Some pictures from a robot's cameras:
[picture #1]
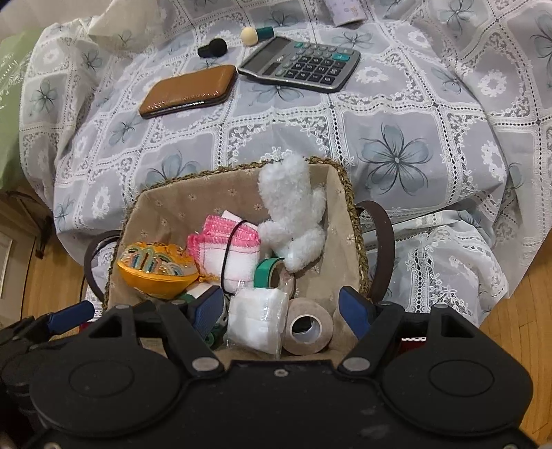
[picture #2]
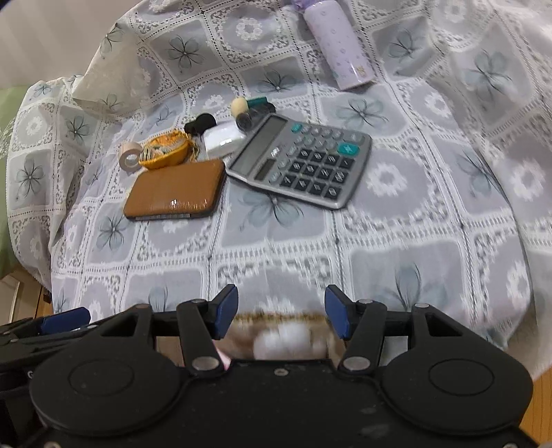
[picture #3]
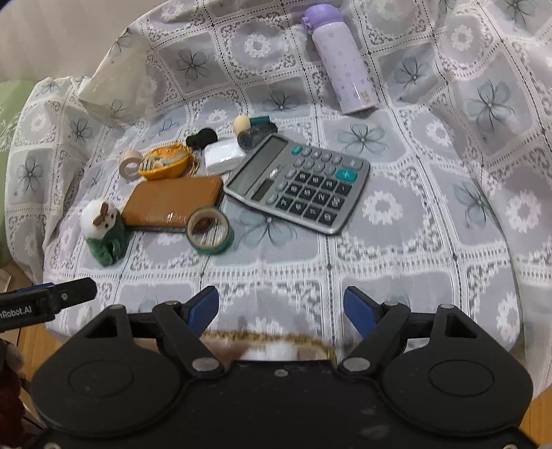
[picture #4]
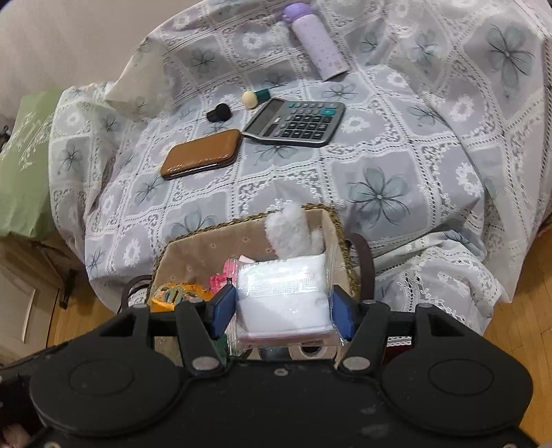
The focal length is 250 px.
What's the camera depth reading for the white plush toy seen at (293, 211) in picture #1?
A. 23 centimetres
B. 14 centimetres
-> A.
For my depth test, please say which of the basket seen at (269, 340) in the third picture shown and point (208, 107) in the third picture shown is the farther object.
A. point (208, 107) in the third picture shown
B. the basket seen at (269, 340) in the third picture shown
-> A.
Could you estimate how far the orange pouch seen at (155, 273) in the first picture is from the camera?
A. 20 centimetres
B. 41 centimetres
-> A.
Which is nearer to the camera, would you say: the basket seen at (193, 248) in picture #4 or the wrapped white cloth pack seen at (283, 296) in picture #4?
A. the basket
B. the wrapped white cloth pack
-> B.
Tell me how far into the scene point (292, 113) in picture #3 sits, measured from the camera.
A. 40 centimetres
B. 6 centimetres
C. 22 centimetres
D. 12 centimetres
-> A.
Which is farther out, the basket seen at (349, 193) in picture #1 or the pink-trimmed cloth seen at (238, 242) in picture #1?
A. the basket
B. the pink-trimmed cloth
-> B.
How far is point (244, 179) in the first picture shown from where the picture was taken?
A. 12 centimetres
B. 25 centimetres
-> B.
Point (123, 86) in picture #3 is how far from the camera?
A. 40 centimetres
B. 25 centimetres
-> A.
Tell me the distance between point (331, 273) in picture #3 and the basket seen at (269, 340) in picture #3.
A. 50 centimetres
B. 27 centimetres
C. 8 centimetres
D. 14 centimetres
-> C.
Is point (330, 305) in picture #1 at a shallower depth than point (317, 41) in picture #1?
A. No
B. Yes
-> B.
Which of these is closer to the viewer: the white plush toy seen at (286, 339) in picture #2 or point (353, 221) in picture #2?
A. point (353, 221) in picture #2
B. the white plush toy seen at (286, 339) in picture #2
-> B.
